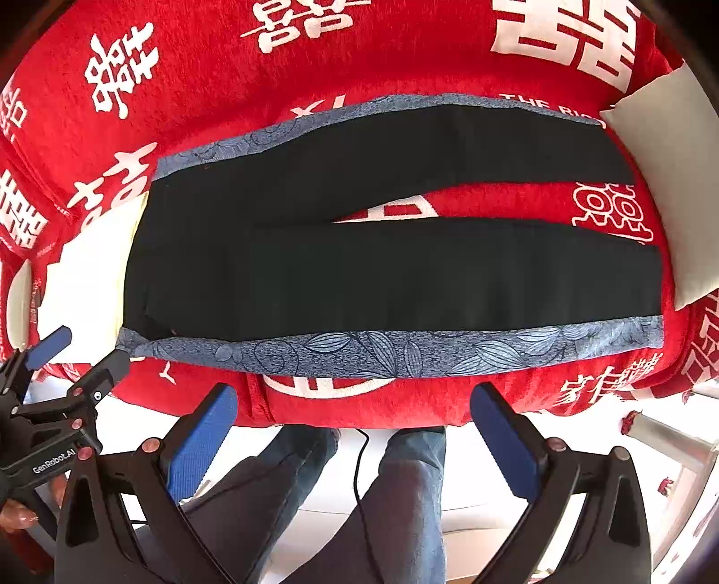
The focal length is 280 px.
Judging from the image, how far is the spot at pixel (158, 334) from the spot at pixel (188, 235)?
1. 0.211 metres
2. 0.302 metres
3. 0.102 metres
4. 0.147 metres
4. 0.147 metres
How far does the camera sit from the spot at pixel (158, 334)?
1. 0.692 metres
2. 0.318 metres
2. 0.318 metres
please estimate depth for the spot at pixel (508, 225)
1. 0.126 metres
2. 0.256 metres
2. 0.256 metres
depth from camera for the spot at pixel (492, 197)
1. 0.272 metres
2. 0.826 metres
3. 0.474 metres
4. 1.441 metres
1. 0.272 metres
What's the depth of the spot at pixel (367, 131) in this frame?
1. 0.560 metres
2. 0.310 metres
2. 0.310 metres
